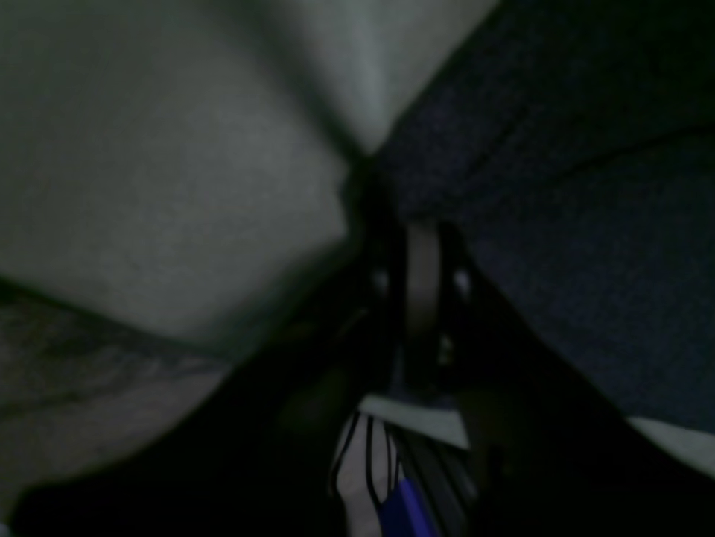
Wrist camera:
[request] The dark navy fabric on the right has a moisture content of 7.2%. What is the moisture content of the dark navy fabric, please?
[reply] The dark navy fabric has a moisture content of 7.2%.
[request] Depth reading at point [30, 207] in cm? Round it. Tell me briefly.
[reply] I'd estimate 8 cm.
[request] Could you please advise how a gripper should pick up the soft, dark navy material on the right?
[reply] Pinch a loose fold of it gently and lift slowly so that it doesn't snag or drag anything along with it.
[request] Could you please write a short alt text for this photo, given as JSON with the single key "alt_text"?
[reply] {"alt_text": "Dim close-up of a dark gripper in front of navy fabric and a pale grey-green surface, with a striped patch at the bottom"}
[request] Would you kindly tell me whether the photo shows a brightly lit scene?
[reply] No, the scene is quite dim.
